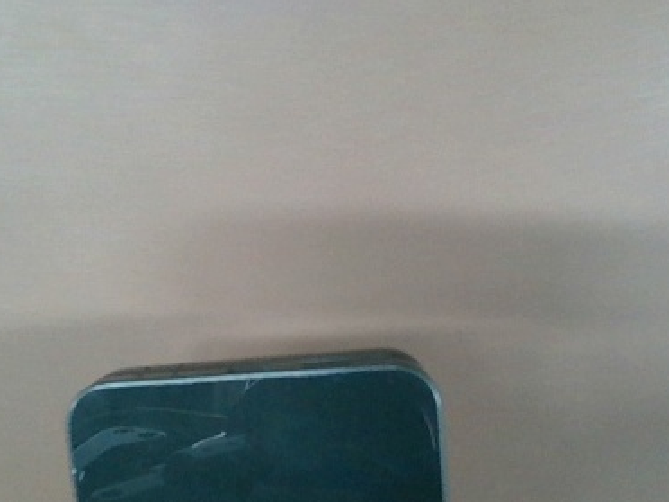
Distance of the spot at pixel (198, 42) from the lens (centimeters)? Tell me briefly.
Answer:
The depth is 19.9 cm.
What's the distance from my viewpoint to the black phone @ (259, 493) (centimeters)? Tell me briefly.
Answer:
Around 13.4 cm.
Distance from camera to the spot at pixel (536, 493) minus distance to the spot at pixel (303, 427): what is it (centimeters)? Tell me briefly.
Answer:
Close to 8.9 cm.
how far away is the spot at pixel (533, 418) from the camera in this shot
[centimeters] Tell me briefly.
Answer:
About 21.9 cm.
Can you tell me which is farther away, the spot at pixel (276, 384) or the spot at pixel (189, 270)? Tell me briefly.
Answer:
The spot at pixel (189, 270).
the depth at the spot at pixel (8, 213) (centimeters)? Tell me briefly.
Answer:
20.2 cm.
